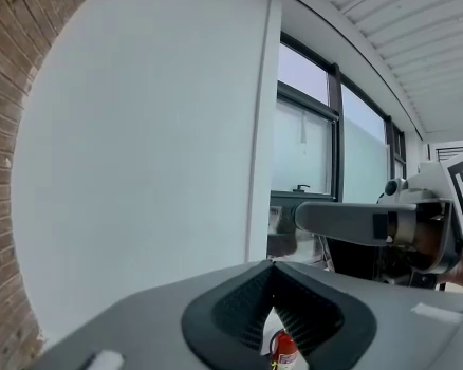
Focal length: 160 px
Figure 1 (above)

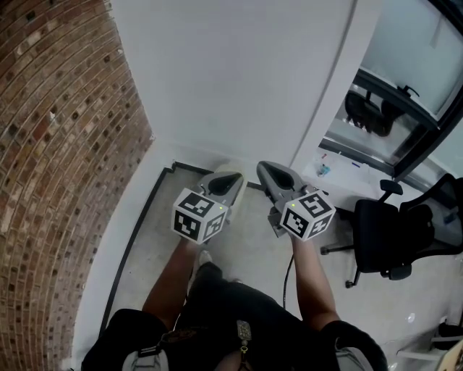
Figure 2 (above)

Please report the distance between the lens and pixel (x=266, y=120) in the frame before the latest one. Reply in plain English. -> Close to 70.3 centimeters.
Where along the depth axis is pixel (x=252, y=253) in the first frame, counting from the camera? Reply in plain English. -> The camera is 67.7 centimeters from pixel (x=252, y=253) in the first frame.
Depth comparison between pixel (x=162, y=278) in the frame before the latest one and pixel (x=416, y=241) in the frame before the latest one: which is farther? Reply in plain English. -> Pixel (x=162, y=278) in the frame before the latest one is deeper.
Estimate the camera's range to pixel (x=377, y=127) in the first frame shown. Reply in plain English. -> Its depth is about 176.0 centimeters.
